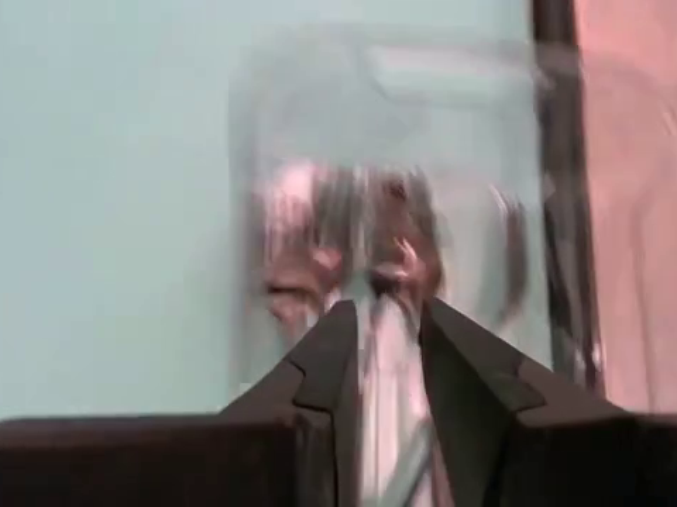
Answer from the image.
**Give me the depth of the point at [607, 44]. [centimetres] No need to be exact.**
About 30 cm from the camera.

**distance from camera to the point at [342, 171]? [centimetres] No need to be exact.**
Its depth is about 26 cm.

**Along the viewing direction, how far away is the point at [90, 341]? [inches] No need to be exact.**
9 in from the camera.

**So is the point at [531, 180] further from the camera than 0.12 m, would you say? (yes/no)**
Yes.

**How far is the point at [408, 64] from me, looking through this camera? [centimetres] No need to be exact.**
Its depth is about 28 cm.

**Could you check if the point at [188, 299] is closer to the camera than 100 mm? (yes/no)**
No.

